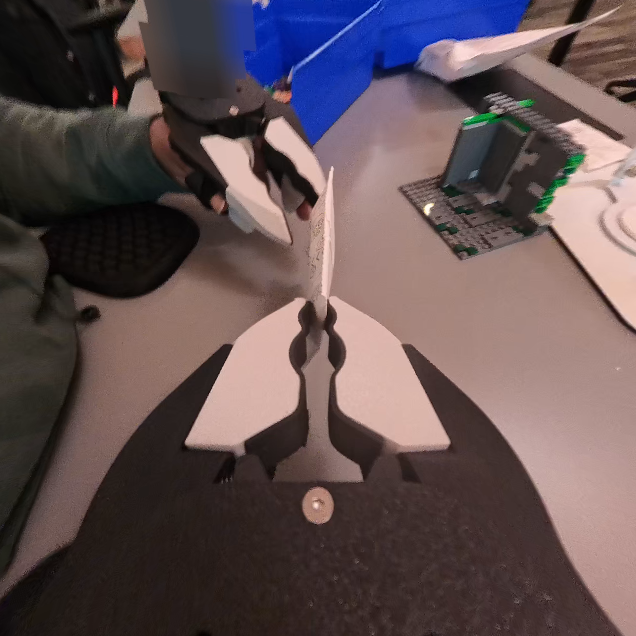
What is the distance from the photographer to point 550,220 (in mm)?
260

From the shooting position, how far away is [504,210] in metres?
0.29

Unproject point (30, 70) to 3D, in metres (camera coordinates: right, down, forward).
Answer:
(-0.880, -0.759, 0.818)

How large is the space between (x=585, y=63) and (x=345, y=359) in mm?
3443

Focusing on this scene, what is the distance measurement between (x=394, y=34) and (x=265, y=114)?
41.4cm

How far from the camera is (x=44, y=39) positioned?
802 millimetres

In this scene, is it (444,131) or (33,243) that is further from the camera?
(444,131)

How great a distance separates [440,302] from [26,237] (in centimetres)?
37.4

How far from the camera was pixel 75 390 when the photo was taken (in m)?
0.22

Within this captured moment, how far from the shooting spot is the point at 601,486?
0.548 ft

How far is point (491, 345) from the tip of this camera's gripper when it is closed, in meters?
0.16

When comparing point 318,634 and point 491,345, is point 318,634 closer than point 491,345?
Yes

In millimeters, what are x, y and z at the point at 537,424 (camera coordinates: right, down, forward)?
(154, 75, 186)

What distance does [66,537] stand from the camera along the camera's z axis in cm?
17.2

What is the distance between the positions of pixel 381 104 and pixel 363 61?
0.06 m

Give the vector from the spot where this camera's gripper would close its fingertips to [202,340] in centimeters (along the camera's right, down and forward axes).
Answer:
(-10.3, 2.9, 9.5)

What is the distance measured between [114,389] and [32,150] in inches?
9.78

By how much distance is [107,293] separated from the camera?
0.870 ft

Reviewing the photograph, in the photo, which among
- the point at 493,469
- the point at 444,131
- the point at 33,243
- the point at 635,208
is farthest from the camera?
the point at 444,131

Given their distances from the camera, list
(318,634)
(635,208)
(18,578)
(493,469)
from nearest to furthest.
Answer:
(318,634) → (493,469) → (18,578) → (635,208)

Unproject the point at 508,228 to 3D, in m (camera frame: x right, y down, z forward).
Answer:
(0.194, -0.091, 0.272)

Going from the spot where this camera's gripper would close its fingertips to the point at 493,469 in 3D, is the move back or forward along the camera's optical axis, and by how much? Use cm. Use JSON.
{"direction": "back", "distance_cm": 8.5}

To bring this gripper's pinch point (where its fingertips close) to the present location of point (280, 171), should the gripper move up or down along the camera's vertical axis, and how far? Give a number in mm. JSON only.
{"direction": "up", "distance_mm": 116}

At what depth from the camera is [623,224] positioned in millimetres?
258

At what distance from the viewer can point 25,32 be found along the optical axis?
0.77m

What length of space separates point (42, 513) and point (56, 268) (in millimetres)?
220

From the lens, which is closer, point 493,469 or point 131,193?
point 493,469
